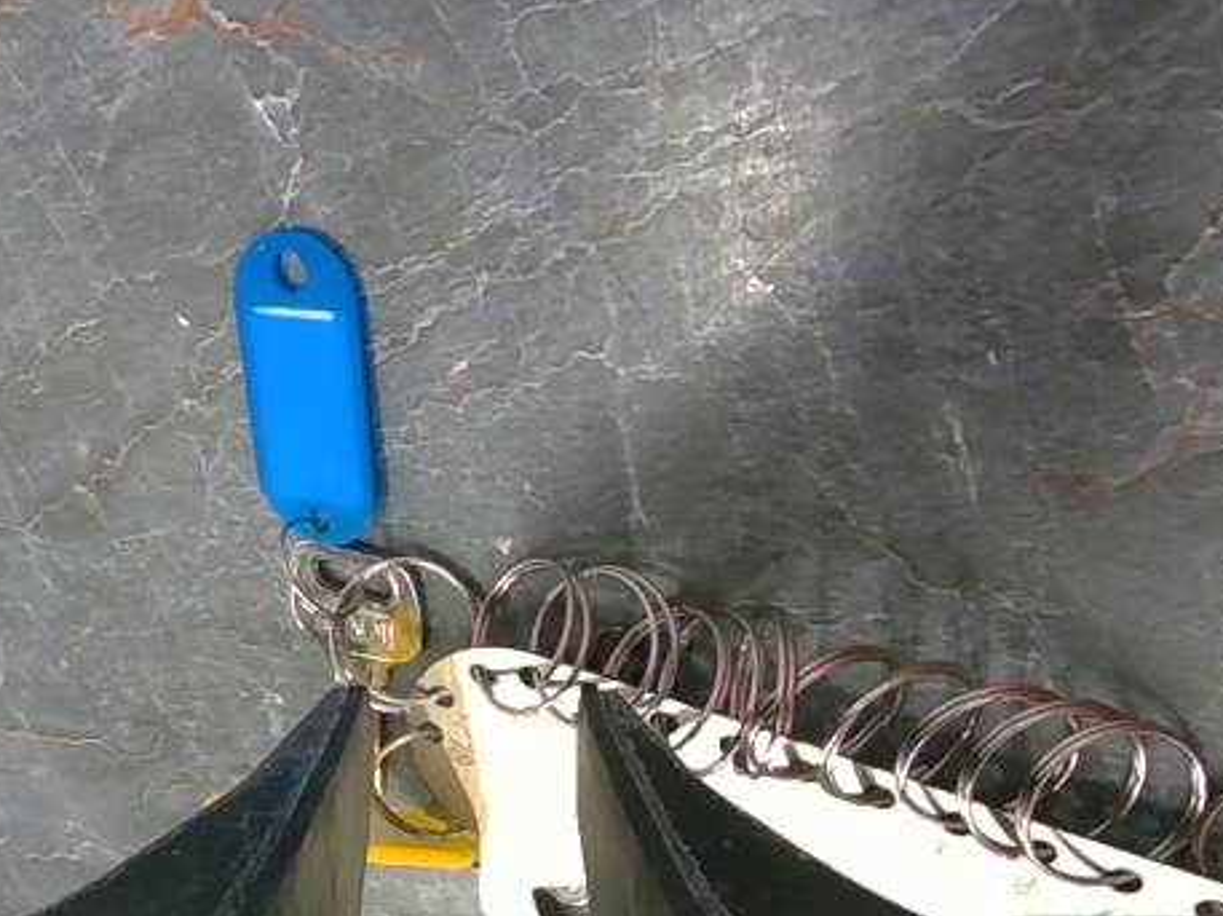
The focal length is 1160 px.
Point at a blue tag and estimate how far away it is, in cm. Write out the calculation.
Pixel: (298, 309)
Endpoints: (292, 230), (320, 539)
Span in the image = √((320 − 292)² + (539 − 230)²) = 310 px
Real span ≈ 4.8 cm
Depth = focal length × real span / span in the image = 1160 × 4.8 / 310 = 18.0 cm
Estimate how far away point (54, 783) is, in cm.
26.5
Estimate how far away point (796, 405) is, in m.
0.141
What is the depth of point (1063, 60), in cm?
11.2
